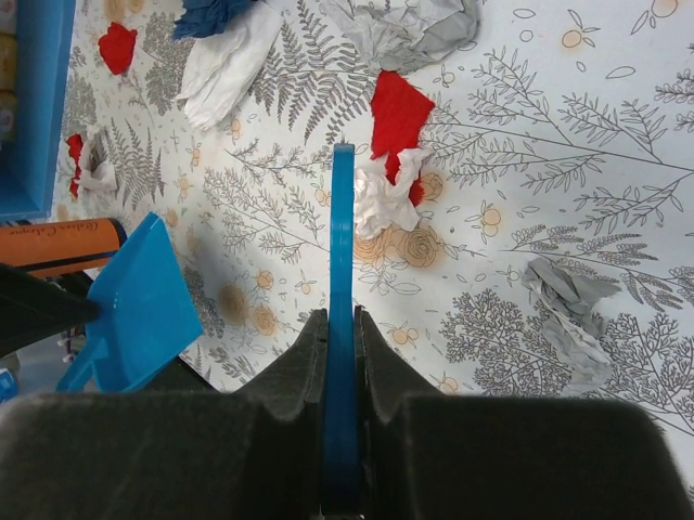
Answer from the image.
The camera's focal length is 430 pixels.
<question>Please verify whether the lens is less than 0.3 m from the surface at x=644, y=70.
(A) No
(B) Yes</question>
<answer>B</answer>
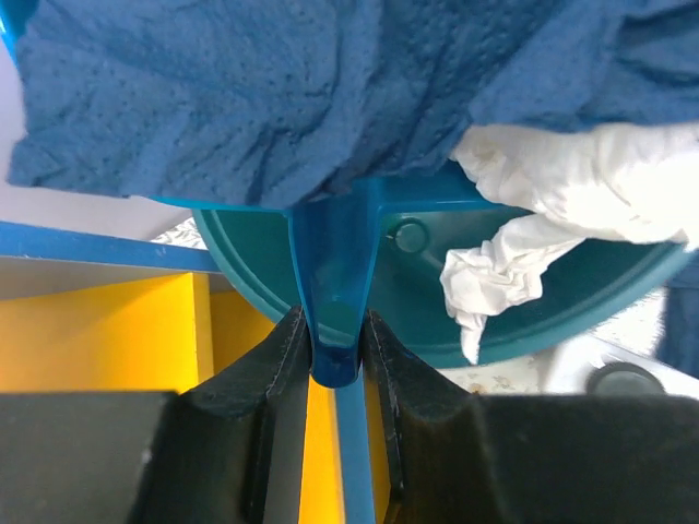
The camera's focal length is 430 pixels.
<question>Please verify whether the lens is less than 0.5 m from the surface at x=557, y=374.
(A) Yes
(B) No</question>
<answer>A</answer>
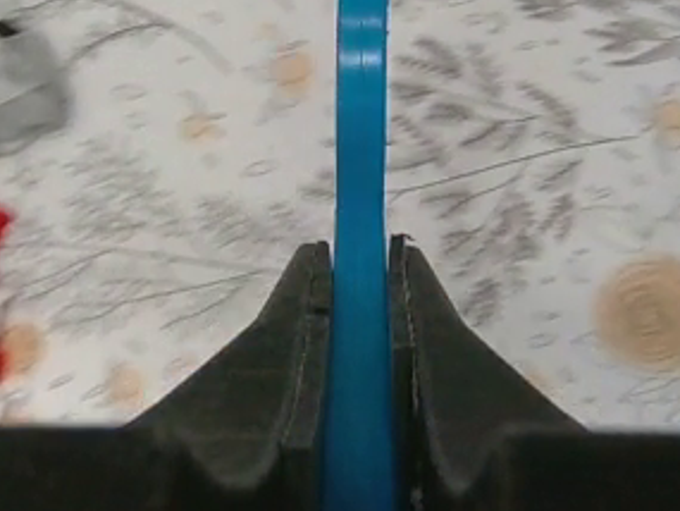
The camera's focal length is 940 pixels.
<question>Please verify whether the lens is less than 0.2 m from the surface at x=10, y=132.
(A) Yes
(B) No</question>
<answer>B</answer>
